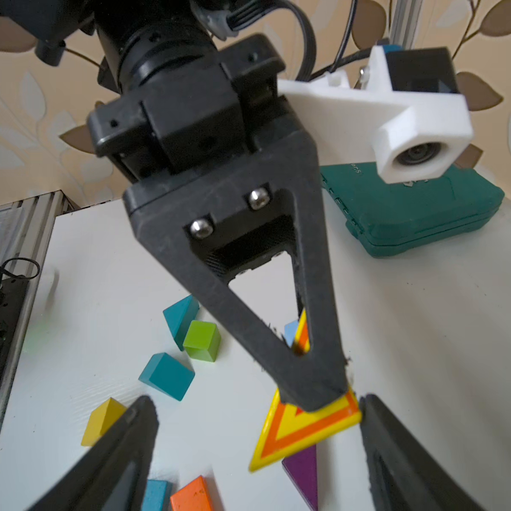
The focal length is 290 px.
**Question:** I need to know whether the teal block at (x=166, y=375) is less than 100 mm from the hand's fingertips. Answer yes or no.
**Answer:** no

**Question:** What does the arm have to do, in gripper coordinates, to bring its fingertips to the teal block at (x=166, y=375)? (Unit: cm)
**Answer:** left: 9 cm, then down: 15 cm, then forward: 15 cm

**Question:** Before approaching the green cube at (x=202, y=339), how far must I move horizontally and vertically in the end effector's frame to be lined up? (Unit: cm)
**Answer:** left: 6 cm, then down: 13 cm

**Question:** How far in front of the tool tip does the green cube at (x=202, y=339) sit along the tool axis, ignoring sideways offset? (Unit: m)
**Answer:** roughly 0.17 m

